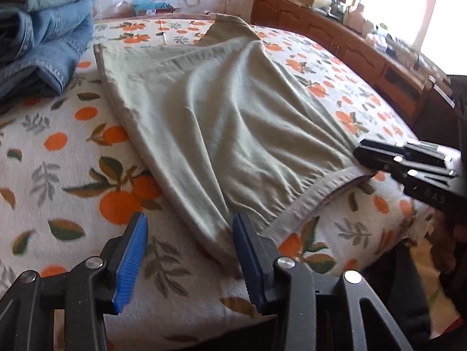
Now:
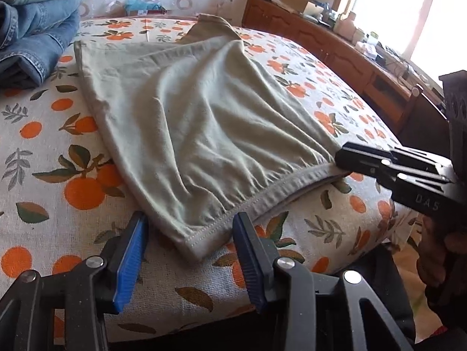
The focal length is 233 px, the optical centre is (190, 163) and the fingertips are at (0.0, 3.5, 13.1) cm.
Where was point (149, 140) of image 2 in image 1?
[184, 150]
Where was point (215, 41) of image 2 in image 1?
[235, 43]
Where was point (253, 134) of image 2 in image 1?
[284, 140]
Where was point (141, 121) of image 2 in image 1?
[174, 130]
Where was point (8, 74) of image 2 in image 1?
[25, 84]
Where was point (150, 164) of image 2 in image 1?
[188, 175]
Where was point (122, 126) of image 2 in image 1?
[155, 135]
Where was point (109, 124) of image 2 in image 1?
[142, 133]
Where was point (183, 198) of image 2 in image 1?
[224, 212]
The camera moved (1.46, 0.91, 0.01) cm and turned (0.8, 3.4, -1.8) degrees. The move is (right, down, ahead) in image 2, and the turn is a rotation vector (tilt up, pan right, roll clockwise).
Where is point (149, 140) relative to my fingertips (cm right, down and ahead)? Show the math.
Same point in image 1: (184, 150)
Lens distortion: small
Without the rotation = (184, 150) rotated by (-0.8, -3.4, 1.8) degrees = (170, 153)
Parallax in x = 170 − 149 = 21 px
Pixels from centre = 170 − 190 = -20 px
Depth = (focal length × move right − pixels from centre × move ahead) / parallax = (233 × 1.46 − (-20) × 0.01) / 21 = (340.18 − (-0.2)) / 21 = 340.38 / 21 = 16.2 cm
Right of the camera = (x − centre x) × depth / focal length = (149 − 190) × 16.2 / 233 = -2.9 cm
Down from the camera = (y − centre y) × depth / focal length = (140 − 163) × 16.2 / 233 = -1.6 cm
Offset = (right, down, depth) − fingertips = (-2.9, -1.6, 16.2) − (0.0, 3.5, 13.1) = (-2.9, -5.1, 3.1) cm
Between the fingers? no
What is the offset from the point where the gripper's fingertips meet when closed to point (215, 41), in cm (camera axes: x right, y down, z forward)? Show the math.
Same point in image 1: (235, 43)
Lens distortion: too large to triangulate
Estimated depth ≈ 27.4 cm
Right of the camera ≈ 3.3 cm
Down from the camera ≈ -16.0 cm
Offset = (right, down, depth) − fingertips = (3.3, -16.0, 27.4) − (0.0, 3.5, 13.1) = (3.3, -19.5, 14.3) cm
Between the fingers? no
